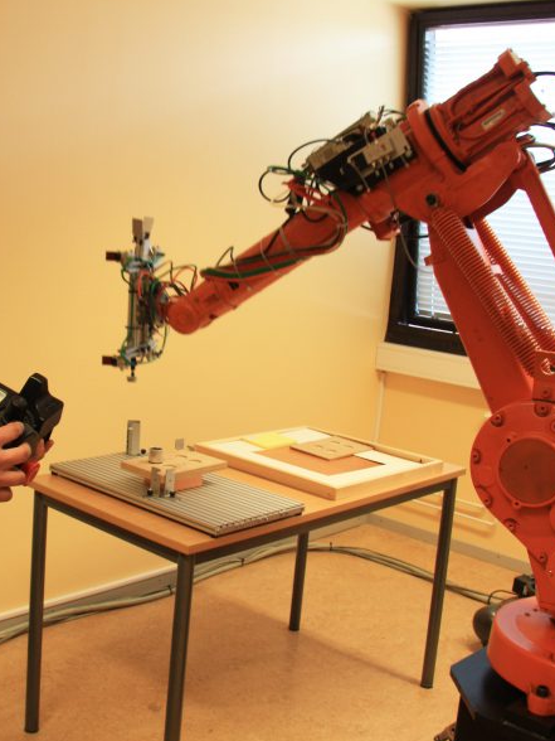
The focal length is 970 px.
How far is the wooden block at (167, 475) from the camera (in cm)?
256.1
